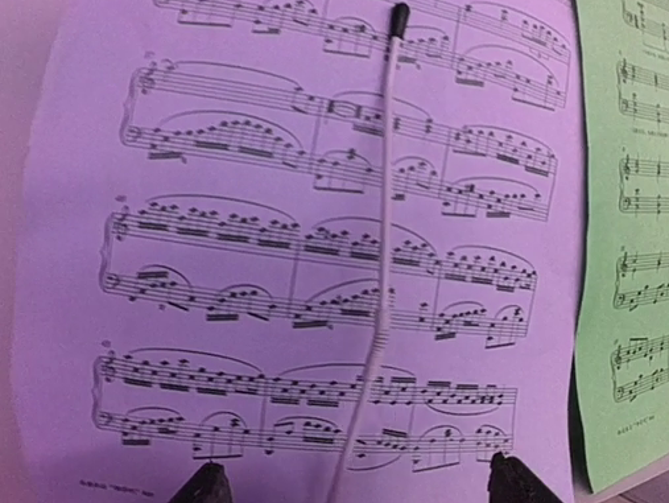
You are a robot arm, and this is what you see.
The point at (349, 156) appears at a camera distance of 14 cm.
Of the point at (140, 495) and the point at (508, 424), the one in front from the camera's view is the point at (140, 495).
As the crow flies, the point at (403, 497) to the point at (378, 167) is 12 cm.
